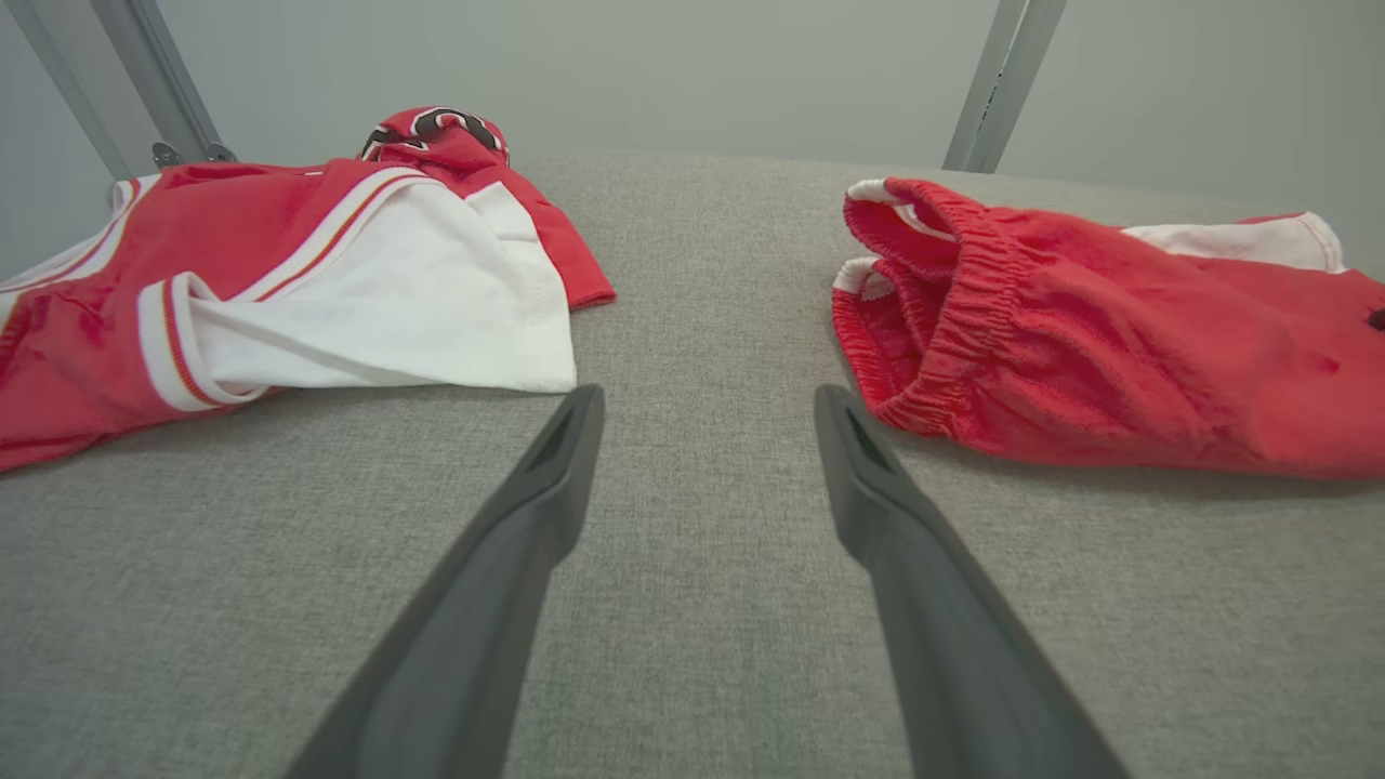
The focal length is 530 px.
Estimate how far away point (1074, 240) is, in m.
0.17
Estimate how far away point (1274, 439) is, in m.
0.16
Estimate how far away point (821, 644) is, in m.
0.14
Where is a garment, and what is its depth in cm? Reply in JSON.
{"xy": [1060, 344], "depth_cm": 14.8}
